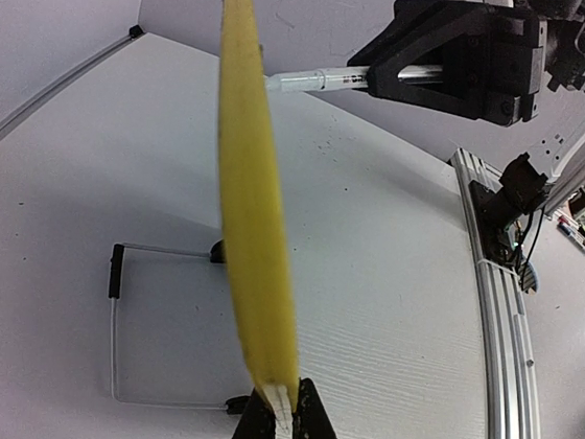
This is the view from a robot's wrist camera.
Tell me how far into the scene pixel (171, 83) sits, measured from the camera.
Roughly 529 millimetres.
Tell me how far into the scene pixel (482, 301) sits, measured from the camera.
Roughly 474 millimetres.
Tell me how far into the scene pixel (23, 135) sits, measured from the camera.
Roughly 362 millimetres.
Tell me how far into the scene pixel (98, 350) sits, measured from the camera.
Roughly 264 millimetres.
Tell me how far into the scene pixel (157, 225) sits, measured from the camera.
Roughly 365 millimetres.
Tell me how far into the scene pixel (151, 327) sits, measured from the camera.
Roughly 297 millimetres.
